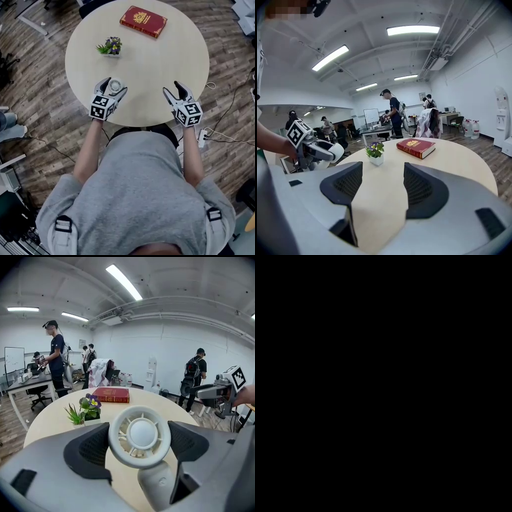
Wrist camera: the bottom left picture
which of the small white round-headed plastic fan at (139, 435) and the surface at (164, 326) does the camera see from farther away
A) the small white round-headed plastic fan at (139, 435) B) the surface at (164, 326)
B
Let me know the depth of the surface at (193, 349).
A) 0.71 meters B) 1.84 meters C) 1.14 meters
B
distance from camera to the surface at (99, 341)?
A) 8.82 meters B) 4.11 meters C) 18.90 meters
B
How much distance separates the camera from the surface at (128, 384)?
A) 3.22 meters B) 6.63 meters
A
